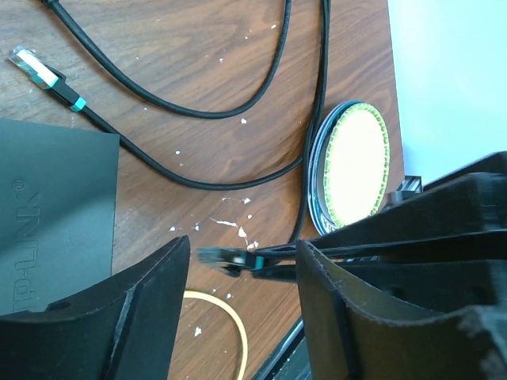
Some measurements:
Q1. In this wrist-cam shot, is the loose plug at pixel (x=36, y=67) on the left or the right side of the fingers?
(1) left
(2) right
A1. (1)

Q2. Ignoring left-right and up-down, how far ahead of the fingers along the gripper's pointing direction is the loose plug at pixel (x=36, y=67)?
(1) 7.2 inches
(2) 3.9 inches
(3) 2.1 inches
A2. (2)

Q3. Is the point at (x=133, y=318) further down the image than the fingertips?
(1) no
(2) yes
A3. (2)

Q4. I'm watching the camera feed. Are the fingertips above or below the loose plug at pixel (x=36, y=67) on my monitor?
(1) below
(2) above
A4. (1)

